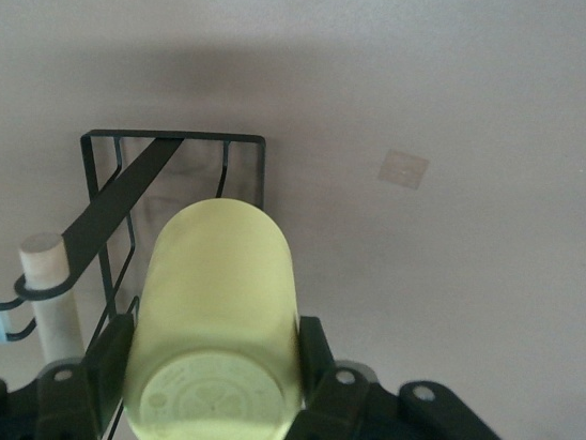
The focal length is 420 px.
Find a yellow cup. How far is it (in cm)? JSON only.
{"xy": [214, 373], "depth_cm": 11.8}
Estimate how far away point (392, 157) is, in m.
0.28
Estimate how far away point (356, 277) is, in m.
0.33
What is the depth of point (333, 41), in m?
0.26
